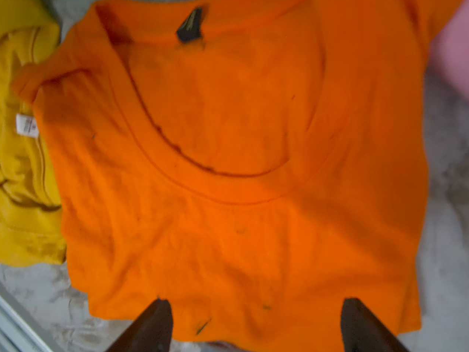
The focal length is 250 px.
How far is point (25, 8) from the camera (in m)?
0.18
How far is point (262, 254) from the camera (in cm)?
14.8
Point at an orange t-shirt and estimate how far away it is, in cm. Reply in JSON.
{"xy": [237, 146], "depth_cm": 14.9}
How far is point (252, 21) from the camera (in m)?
0.13
